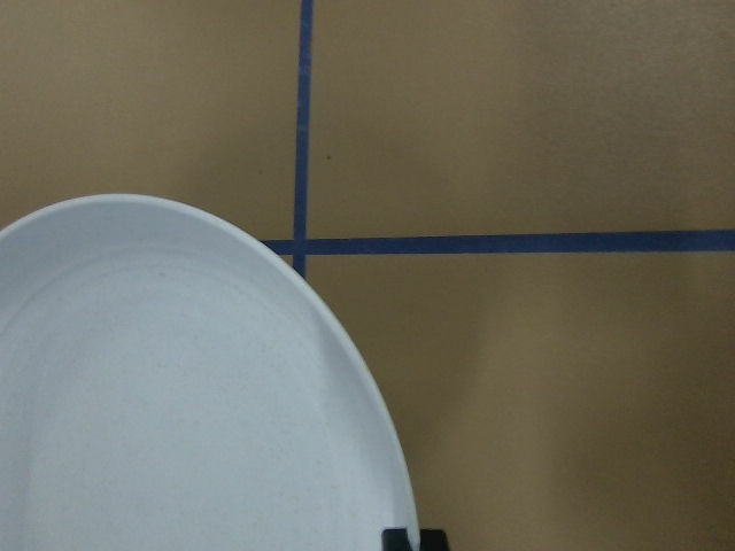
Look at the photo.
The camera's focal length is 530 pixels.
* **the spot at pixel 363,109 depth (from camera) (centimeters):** 33.1
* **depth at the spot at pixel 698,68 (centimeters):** 25.2
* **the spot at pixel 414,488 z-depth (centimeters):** 30.4
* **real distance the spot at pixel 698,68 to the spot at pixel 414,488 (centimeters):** 26.2
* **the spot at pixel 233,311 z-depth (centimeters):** 18.9
